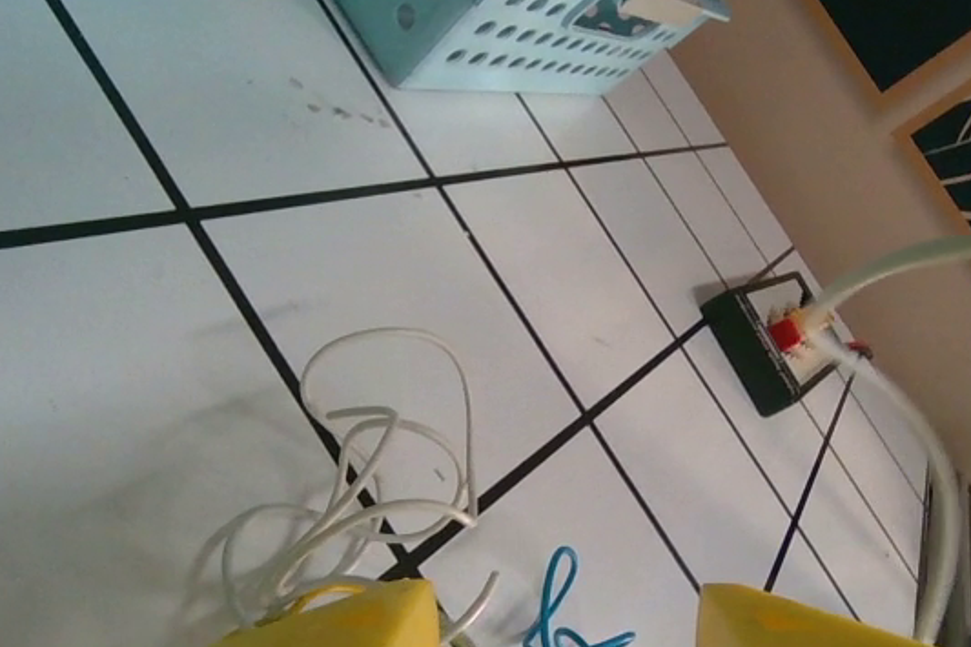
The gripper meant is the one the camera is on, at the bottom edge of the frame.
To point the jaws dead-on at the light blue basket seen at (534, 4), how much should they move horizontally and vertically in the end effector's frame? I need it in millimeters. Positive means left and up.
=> (+10, +71)
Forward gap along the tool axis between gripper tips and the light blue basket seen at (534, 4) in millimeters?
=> 218
